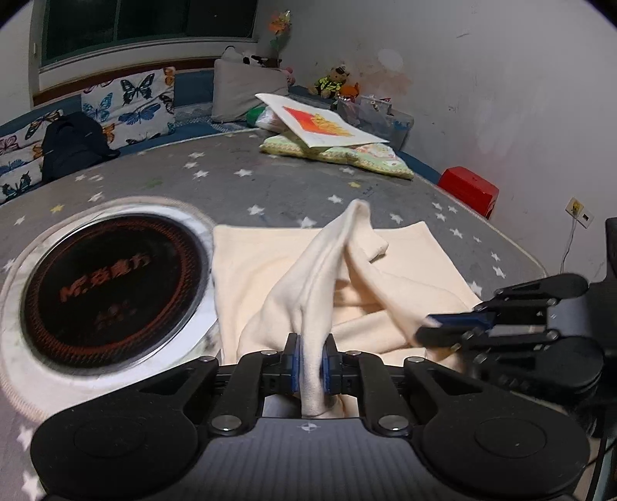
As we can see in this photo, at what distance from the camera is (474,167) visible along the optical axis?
1386 mm

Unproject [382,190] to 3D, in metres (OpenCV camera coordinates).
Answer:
(0.126, -0.141, 0.480)

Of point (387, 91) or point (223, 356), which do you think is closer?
point (223, 356)

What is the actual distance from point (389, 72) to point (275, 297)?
76.27 inches

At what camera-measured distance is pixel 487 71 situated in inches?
41.91

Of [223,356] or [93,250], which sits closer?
[223,356]

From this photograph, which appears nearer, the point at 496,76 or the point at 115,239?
the point at 115,239

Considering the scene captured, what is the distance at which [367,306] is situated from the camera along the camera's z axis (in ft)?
0.749

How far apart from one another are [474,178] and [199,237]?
4.749ft

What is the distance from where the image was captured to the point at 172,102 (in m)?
1.401

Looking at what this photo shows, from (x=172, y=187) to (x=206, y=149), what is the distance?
16.6cm

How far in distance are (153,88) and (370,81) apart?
4.654 ft

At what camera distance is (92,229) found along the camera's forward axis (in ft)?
0.972

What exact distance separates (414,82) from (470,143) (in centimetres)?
52.1

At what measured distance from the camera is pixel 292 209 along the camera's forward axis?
1.265 ft

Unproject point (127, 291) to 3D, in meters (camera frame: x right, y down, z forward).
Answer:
(-0.184, 0.021, 0.244)

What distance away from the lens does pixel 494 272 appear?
363 millimetres

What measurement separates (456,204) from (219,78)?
1.808m

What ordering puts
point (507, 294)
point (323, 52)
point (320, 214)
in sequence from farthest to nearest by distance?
point (323, 52) > point (320, 214) > point (507, 294)

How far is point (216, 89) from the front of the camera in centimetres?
157.9

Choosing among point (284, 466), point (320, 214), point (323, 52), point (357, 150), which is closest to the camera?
point (284, 466)

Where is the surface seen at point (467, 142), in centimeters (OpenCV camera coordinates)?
(90.7, -74.1, 135.5)

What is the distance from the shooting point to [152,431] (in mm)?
51
